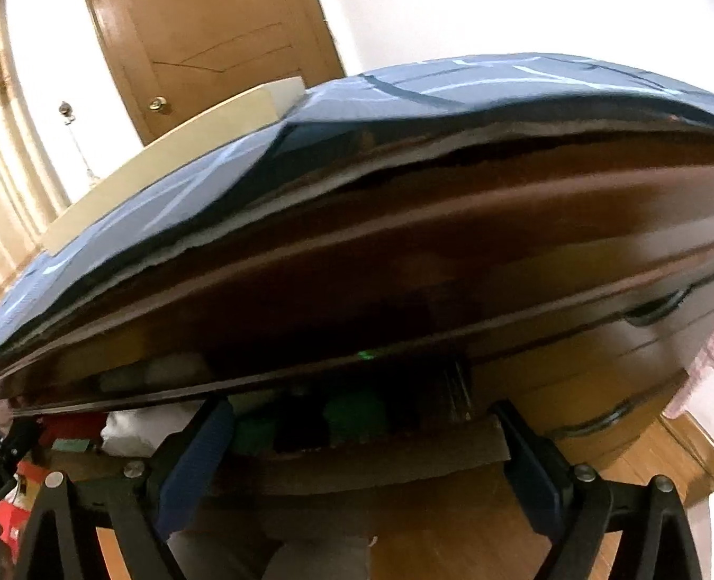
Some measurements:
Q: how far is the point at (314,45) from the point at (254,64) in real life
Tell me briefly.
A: It comes to 29.5 cm.
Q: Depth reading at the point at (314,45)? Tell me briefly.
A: It's roughly 120.9 cm from the lens.
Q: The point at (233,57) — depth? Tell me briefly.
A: Estimated at 109.5 cm.
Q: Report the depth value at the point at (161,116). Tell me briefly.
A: It's about 109.0 cm away.
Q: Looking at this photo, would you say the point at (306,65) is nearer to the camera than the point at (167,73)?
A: no
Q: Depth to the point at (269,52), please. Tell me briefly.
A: Around 114.6 cm.
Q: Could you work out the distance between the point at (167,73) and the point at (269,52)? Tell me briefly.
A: My estimate is 46.5 cm.
